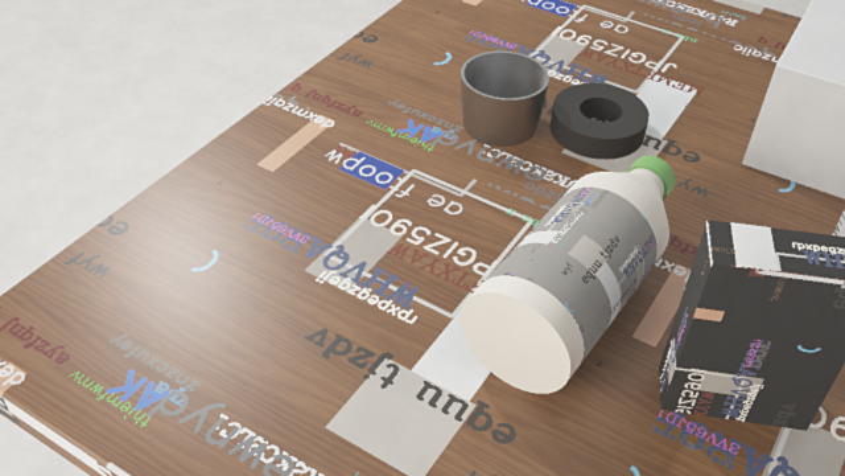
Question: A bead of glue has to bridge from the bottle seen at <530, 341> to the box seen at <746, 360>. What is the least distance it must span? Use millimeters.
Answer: 30

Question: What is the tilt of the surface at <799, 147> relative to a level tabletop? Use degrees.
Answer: 90

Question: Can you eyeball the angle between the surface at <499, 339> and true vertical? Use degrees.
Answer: 0

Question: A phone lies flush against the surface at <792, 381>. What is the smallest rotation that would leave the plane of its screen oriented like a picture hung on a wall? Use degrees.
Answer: 0

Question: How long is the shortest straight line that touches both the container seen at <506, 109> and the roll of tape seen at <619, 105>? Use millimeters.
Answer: 8

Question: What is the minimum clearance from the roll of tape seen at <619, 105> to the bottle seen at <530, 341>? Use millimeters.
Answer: 53

